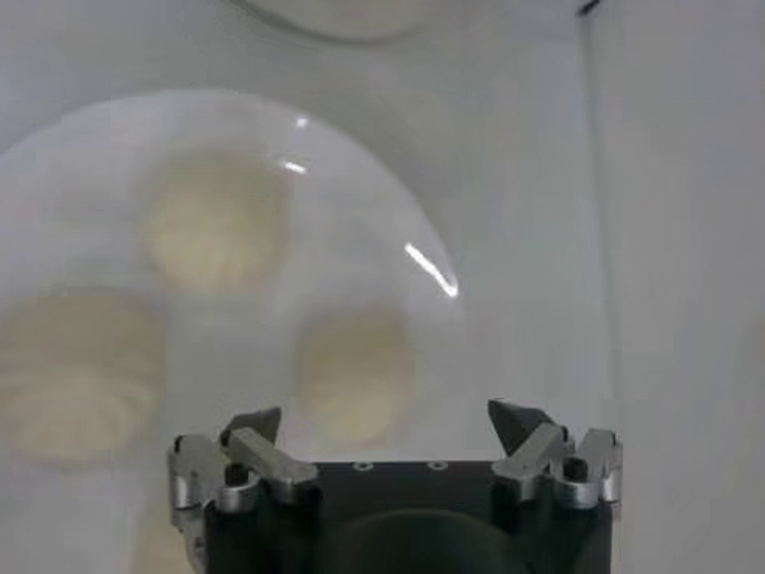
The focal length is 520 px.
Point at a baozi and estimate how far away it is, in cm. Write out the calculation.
Pixel: (356, 372)
Endpoints: (356, 314), (356, 446)
Size in pixels = 446 − 314 = 132 px
Physical size ≈ 8.4 cm
Depth = focal length × physical size / size in pixels = 520 × 8.4 / 132 = 33.1 cm
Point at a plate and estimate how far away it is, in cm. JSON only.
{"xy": [35, 203], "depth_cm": 24.3}
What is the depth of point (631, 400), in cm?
46.0
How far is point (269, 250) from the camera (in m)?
0.31
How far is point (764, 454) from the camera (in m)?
0.37
